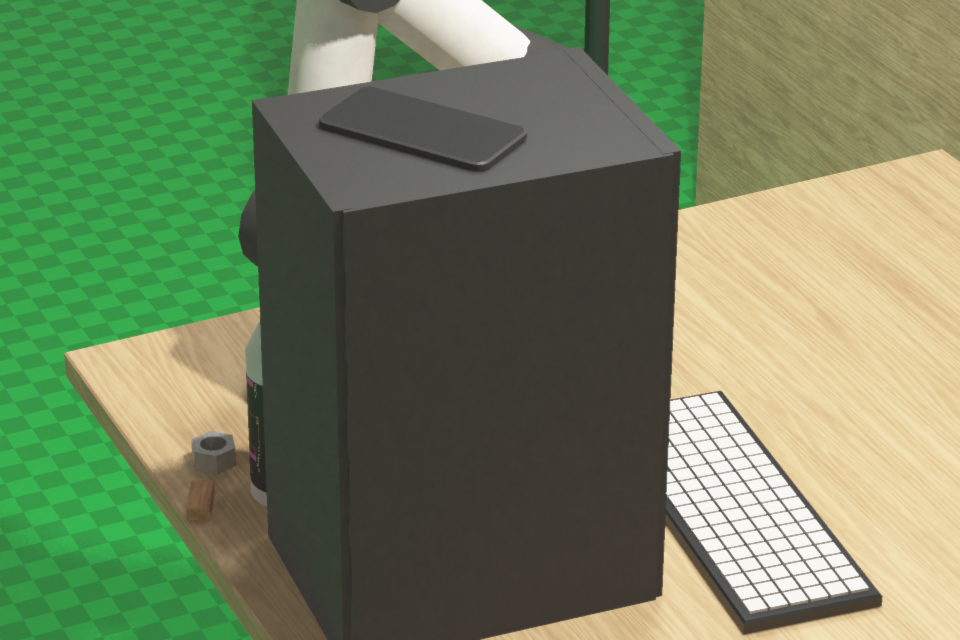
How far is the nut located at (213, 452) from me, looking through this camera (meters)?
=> 2.76
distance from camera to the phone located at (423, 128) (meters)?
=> 2.40
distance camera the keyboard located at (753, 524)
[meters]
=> 2.67
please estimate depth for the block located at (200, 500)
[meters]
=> 2.70
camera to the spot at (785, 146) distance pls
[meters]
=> 4.22
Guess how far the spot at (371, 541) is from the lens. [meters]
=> 2.45
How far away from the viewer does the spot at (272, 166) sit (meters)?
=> 2.44
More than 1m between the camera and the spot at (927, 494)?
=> Yep.
